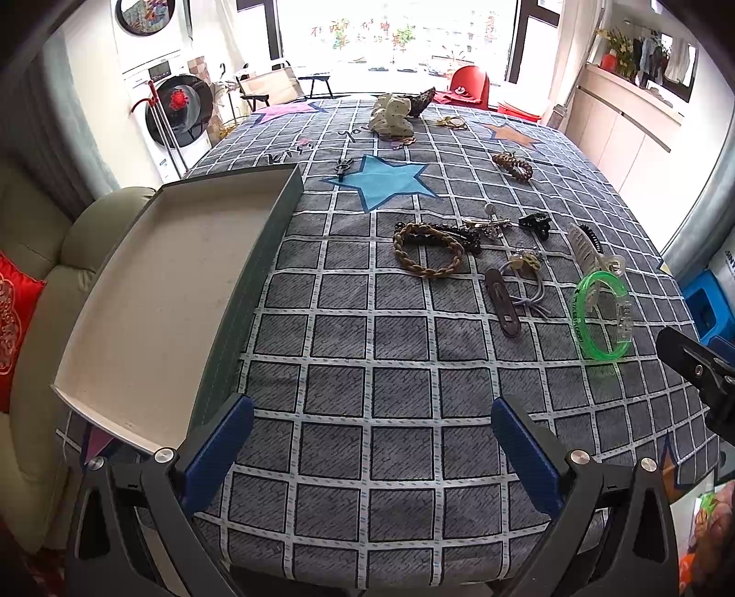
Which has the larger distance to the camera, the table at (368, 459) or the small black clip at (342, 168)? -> the small black clip
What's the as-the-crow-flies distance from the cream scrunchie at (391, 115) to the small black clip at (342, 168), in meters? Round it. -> 0.15 meters
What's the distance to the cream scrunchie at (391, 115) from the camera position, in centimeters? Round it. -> 36 centimeters
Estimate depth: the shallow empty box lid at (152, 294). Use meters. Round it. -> 0.22 meters
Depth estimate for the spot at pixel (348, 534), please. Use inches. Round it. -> 5 inches
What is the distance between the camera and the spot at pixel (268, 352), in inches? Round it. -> 8 inches
